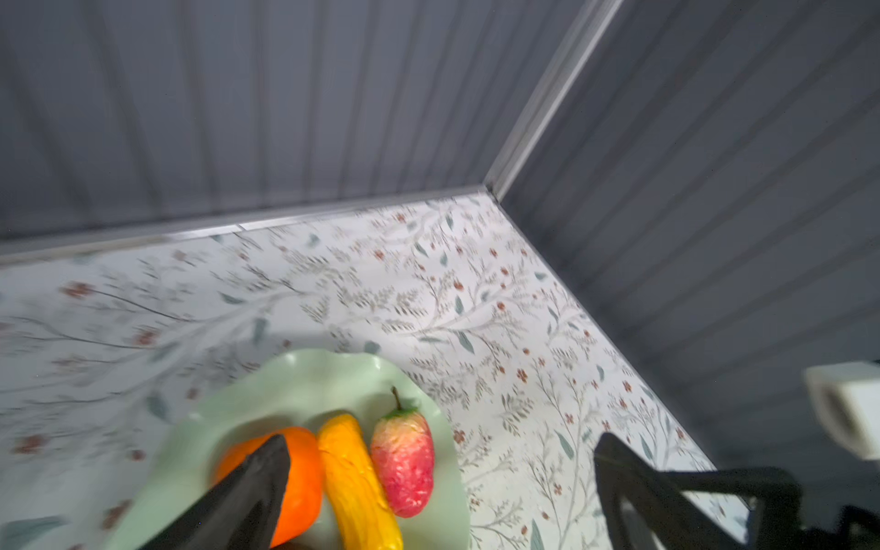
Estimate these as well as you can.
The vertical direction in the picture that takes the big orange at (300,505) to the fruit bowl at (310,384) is up.
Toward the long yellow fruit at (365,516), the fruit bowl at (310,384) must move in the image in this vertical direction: down.
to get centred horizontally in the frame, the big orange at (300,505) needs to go right.
